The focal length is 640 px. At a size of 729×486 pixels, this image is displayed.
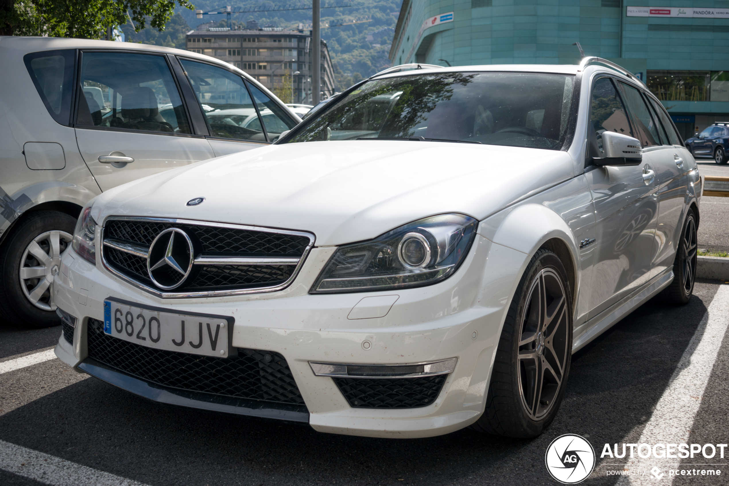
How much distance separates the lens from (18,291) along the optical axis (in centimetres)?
375

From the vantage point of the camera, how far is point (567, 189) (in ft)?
8.71

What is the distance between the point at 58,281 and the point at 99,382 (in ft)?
2.08

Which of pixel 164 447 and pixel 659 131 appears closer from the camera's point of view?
pixel 164 447

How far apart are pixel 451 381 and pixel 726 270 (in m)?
4.56

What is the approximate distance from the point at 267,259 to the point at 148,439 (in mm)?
910

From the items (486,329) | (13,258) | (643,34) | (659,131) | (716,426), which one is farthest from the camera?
(643,34)

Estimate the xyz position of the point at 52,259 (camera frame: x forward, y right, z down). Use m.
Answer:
(3.92, -1.92, 0.10)

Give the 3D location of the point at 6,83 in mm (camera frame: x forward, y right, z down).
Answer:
(3732, -2091, -932)

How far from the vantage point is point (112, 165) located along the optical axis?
4.10 metres

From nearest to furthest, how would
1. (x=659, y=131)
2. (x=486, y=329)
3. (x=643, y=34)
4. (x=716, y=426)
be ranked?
1. (x=486, y=329)
2. (x=716, y=426)
3. (x=659, y=131)
4. (x=643, y=34)

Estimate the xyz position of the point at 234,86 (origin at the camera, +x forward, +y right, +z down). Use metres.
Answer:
(5.09, -1.04, -1.25)

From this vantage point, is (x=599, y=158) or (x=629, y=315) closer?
(x=599, y=158)

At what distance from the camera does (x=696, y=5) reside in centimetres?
5450

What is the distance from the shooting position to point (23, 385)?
2.95 metres

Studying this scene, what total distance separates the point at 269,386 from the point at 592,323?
1673 millimetres

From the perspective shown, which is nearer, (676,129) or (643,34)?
(676,129)

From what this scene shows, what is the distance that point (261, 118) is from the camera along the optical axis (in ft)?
17.2

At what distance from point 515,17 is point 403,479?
185 feet

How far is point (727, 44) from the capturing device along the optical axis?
54.4m

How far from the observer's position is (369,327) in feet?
6.31

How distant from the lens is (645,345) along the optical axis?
3758 mm

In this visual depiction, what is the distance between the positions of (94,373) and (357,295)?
1.14 m
